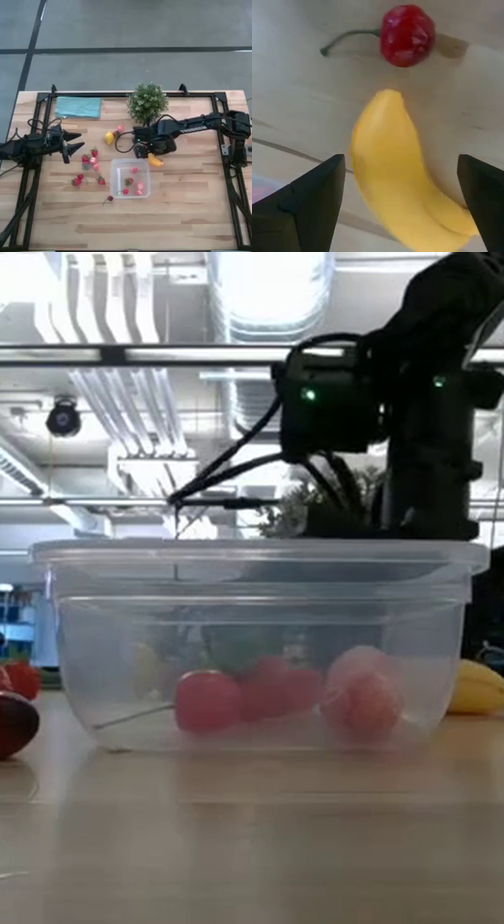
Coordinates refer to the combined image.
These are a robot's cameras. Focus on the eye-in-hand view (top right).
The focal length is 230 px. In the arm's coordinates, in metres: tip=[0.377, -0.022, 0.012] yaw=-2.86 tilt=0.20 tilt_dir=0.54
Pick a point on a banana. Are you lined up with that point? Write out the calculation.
Banana: pixel (397, 175)
Where the gripper would land: (411, 152)
Gap right in the picture ≈ -0.006 m
Gap up in the picture ≈ -0.011 m
Picture right, in the arm's axes = (cos(yaw), sin(yaw)) = (cos(-2.86), sin(-2.86)) = (-0.961, -0.278)
Picture up, in the arm's axes = (-sin(yaw), cos(yaw)) = (0.278, -0.961)
Move = gap right * picture right + gap up * picture up = -0.006 * (-0.961, -0.278) + (-0.011) * (0.278, -0.961) = (0.003, 0.012) m
Goal = tip + move = (0.377, -0.022) + (0.003, 0.012) = (0.380, -0.010) m
Length of the move = sqrt(0.003^2 + 0.012^2) = 0.012 m
Lined up (within 0.02 m)? 0.012 < 0.02, so yes
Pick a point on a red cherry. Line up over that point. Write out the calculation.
Red cherry: pixel (406, 35)
Where the gripper would land: (411, 152)
Gap right in the picture ≈ -0.003 m
Gap up in the picture ≈ 0.058 m
Picture right, in the arm's axes = (cos(yaw), sin(yaw)) = (cos(-2.86), sin(-2.86)) = (-0.961, -0.278)
Picture up, in the arm's axes = (-sin(yaw), cos(yaw)) = (0.278, -0.961)
Move = gap right * picture right + gap up * picture up = -0.003 * (-0.961, -0.278) + 0.058 * (0.278, -0.961) = (0.019, -0.055) m
Goal = tip + move = (0.377, -0.022) + (0.019, -0.055) = (0.396, -0.077) m
Length of the move = sqrt(0.019^2 + (-0.055)^2) = 0.058 m
Lined up before moving (within 0.02 m)? 0.058 >= 0.02, so no
